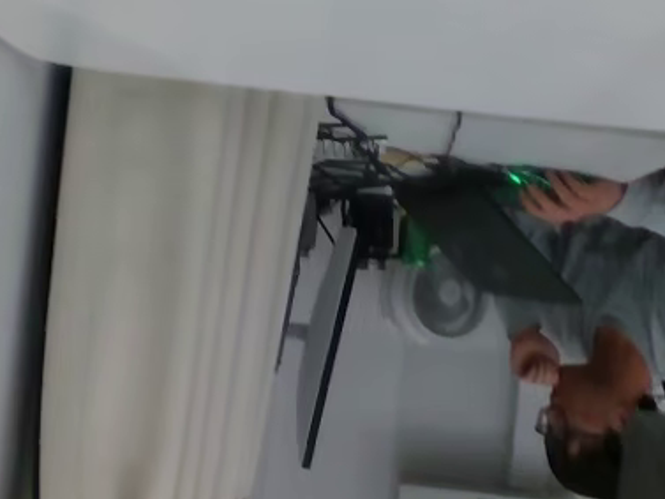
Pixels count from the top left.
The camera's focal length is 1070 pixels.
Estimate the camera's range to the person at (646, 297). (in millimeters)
Around 2130 millimeters.

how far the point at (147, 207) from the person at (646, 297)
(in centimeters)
Around 154.1 centimeters.

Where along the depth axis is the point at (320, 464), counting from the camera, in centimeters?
Around 348.8 centimeters.

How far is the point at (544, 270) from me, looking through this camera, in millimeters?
Around 1791 millimeters.

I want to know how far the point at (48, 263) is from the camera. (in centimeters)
Around 85.7 centimeters.

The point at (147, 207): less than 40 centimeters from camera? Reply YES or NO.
NO.

